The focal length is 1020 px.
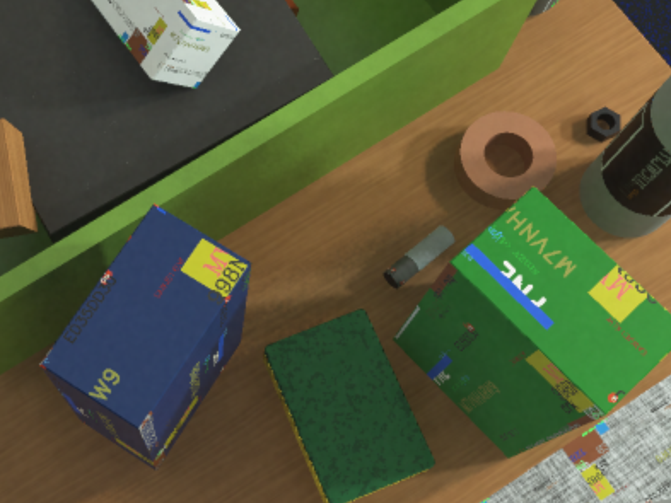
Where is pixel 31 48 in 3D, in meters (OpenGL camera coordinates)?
(-0.178, 0.120, -0.587)

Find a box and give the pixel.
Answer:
(106, 92)

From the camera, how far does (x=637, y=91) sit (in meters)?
0.741

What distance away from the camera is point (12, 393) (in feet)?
2.041

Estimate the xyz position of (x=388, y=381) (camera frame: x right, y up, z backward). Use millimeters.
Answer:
(32, -79, -628)

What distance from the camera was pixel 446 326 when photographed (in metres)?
0.574

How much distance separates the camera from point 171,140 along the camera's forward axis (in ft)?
1.928

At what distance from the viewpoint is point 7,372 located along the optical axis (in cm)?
62.6

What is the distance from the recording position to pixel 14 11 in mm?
590

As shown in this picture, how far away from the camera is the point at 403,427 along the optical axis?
620 mm

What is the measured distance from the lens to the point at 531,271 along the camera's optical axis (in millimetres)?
515
